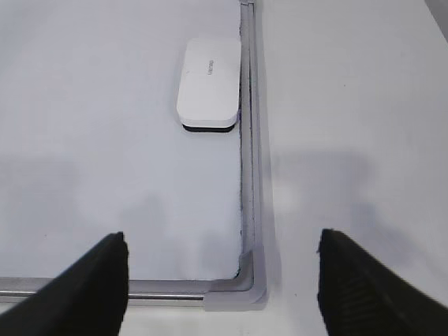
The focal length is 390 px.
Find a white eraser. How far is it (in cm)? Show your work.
Position in the image: (209, 90)
Endpoints: (180, 83), (239, 85)
Span in pixels = sqrt((239 - 180)**2 + (85 - 83)**2) = 59 px
True span ~ 6.1 cm
Distance from the camera = focal length * true span / span in pixels = 390 * 6.1 / 59 = 40.3 cm
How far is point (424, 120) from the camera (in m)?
0.406
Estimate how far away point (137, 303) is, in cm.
28.5
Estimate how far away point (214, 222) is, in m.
0.329
